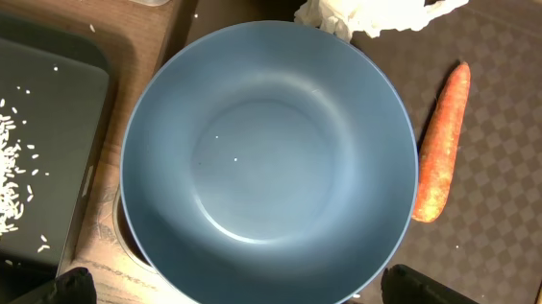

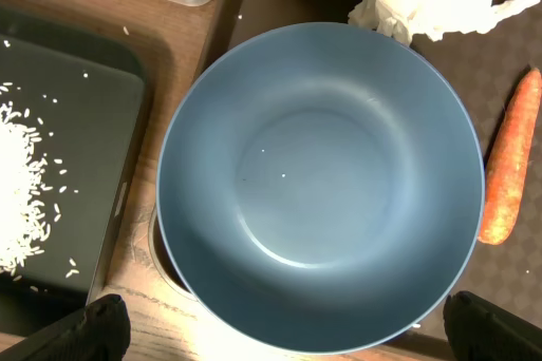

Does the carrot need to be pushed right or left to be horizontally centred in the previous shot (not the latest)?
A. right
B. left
B
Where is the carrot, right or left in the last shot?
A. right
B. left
A
